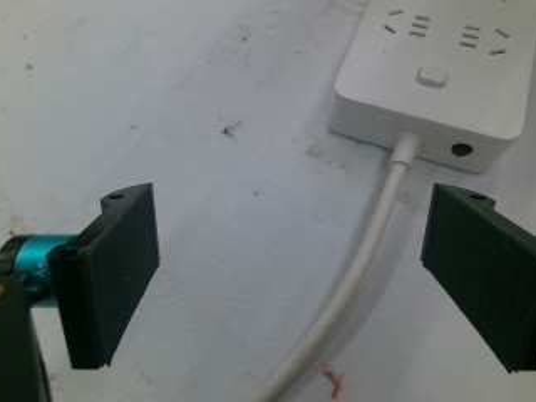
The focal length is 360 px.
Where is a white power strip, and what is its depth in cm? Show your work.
Location: (434, 77)
Edges: (344, 60), (528, 89)
Apparent span = √((528 - 344)² + (89 - 60)²) = 186 px
True span ≈ 8.7 cm
Depth = focal length · true span / apparent span = 360 · 8.7 / 186 = 16.8 cm
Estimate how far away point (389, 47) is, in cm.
18.9
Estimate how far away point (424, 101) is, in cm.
16.9
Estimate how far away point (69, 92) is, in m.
0.231
